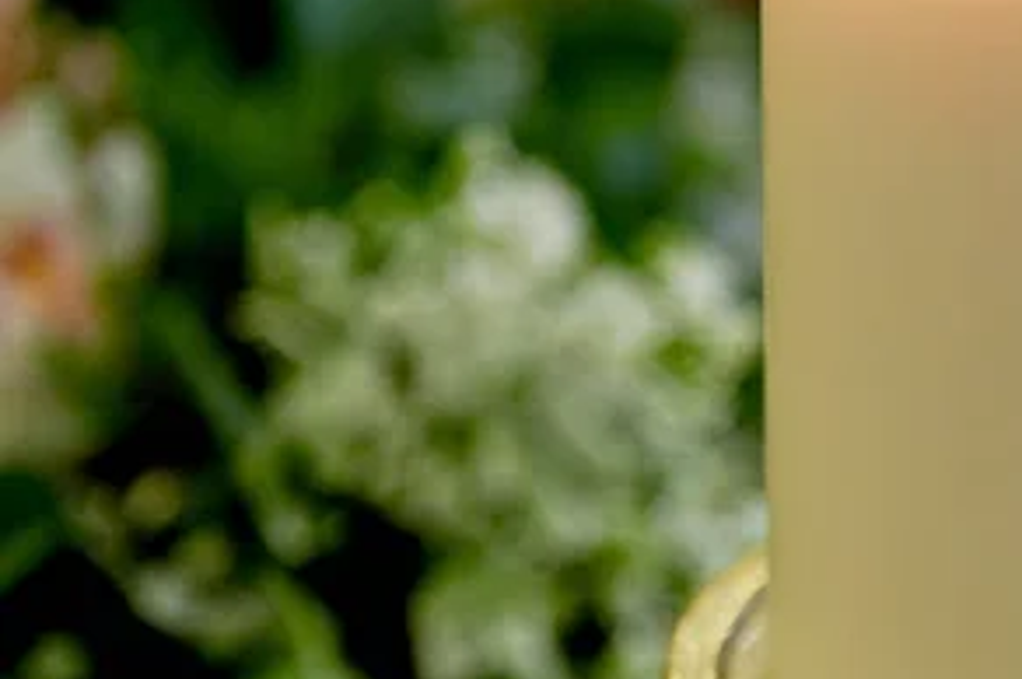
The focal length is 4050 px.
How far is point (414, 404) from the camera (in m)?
0.828
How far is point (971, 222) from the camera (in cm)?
57.6
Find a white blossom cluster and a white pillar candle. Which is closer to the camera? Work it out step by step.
White blossom cluster: at (502, 383), depth ≈ 82.9 cm
White pillar candle: at (995, 271), depth ≈ 57.8 cm
Depths: 57.8 < 82.9
Closer: white pillar candle
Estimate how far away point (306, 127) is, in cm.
97.7
